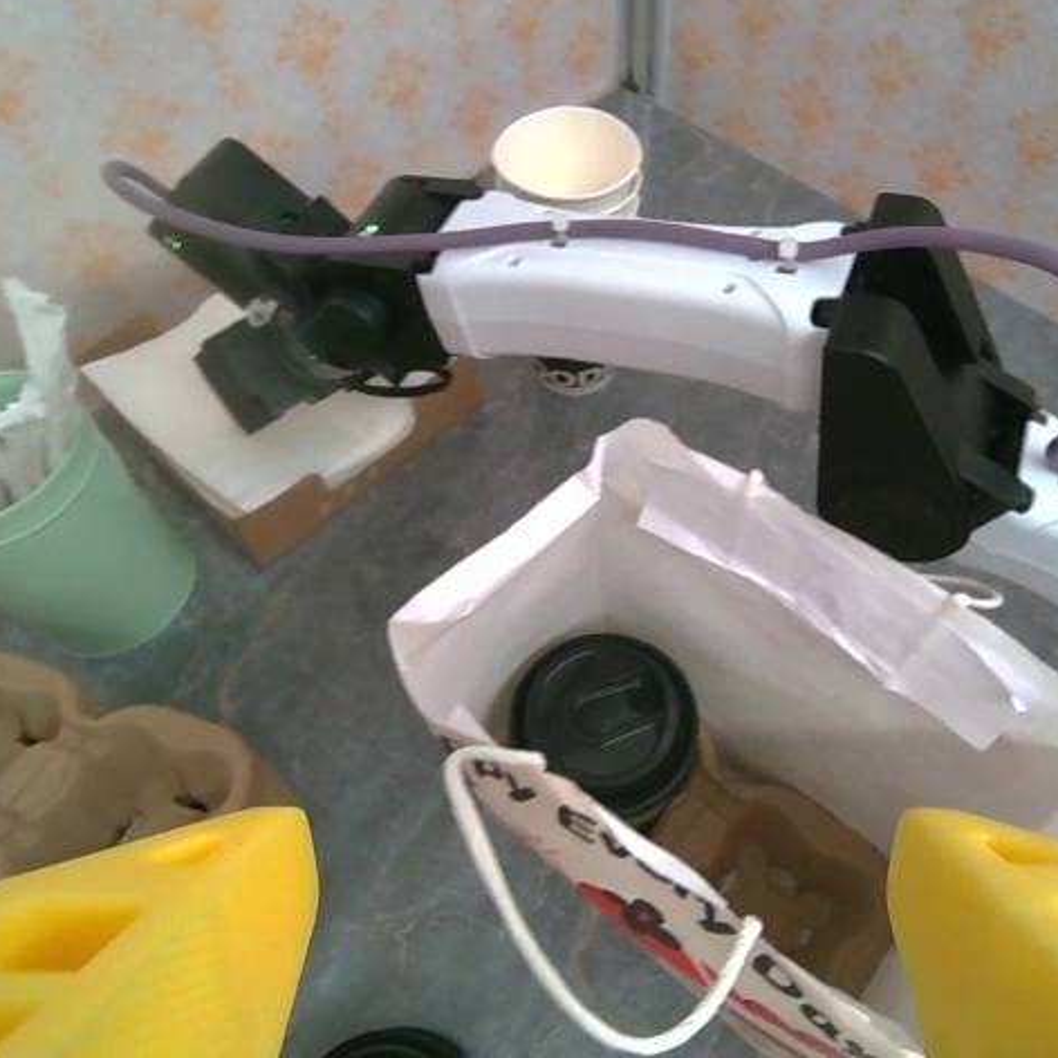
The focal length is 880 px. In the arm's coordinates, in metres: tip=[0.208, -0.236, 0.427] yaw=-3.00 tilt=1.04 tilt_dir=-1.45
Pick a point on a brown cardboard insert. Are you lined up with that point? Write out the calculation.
Brown cardboard insert: at (792, 864)
Where the gripper would land if lowered straight down: (590, 1047)
Error right in the picture: about 0.108 m
Error up in the picture: about 0.084 m
Picture right, in the arm's axes = (cos(yaw), sin(yaw)) = (cos(-3.00), sin(-3.00)) = (-0.990, -0.141)
Picture up, in the arm's axes = (-sin(yaw), cos(yaw)) = (0.141, -0.990)
Move = error right * picture right + error up * picture up = 0.108 * (-0.990, -0.141) + 0.084 * (0.141, -0.990) = (-0.095, -0.098) m
Target = tip + move = (0.208, -0.236) + (-0.095, -0.098) = (0.113, -0.334) m
Distance to move = sqrt((-0.095)^2 + (-0.098)^2) = 0.136 m
Lined up (within 0.02 m)? 0.136 >= 0.02, so no
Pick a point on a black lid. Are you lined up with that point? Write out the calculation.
Black lid: at (606, 718)
Where the gripper would land if lowered straight down: (590, 1047)
Error right in the picture: about 0.008 m
Error up in the picture: about 0.124 m
Picture right, in the arm's axes = (cos(yaw), sin(yaw)) = (cos(-3.00), sin(-3.00)) = (-0.990, -0.141)
Picture up, in the arm's axes = (-sin(yaw), cos(yaw)) = (0.141, -0.990)
Move = error right * picture right + error up * picture up = 0.008 * (-0.990, -0.141) + 0.124 * (0.141, -0.990) = (0.010, -0.124) m
Target = tip + move = (0.208, -0.236) + (0.010, -0.124) = (0.218, -0.360) m
Distance to move = sqrt(0.010^2 + (-0.124)^2) = 0.124 m
Lined up (within 0.02 m)? 0.124 >= 0.02, so no
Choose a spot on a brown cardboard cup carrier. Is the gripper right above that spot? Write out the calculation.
Brown cardboard cup carrier: at (41, 756)
Where the gripper would land if lowered straight down: (590, 1047)
Error right in the picture: about -0.265 m
Error up in the picture: about 0.117 m
Picture right, in the arm's axes = (cos(yaw), sin(yaw)) = (cos(-3.00), sin(-3.00)) = (-0.990, -0.141)
Picture up, in the arm's axes = (-sin(yaw), cos(yaw)) = (0.141, -0.990)
Move = error right * picture right + error up * picture up = -0.265 * (-0.990, -0.141) + 0.117 * (0.141, -0.990) = (0.279, -0.078) m
Target = tip + move = (0.208, -0.236) + (0.279, -0.078) = (0.487, -0.314) m
Distance to move = sqrt(0.279^2 + (-0.078)^2) = 0.290 m
Lined up (within 0.02 m)? 0.290 >= 0.02, so no
